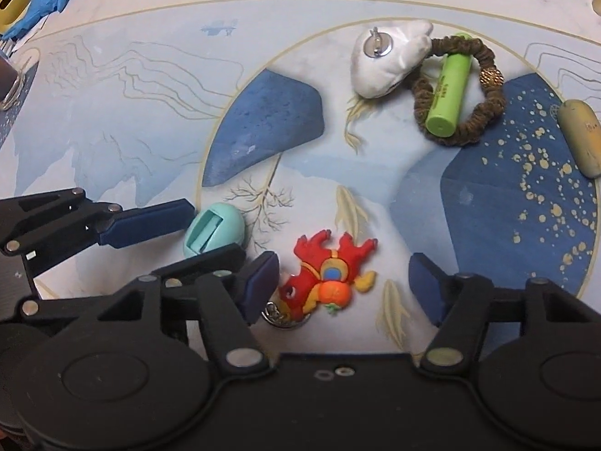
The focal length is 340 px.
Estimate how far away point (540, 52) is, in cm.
21.3
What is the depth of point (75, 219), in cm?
12.7
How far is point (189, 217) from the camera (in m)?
0.185
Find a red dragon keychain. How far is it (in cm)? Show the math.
Pixel: (326, 279)
Opposite edges: (296, 275), (375, 278)
Apparent size = √((375 - 296)² + (278 - 275)²) = 79 px
Physical size ≈ 4.0 cm
Distance = focal length × physical size / apparent size = 340 × 4.0 / 79 = 17.2 cm
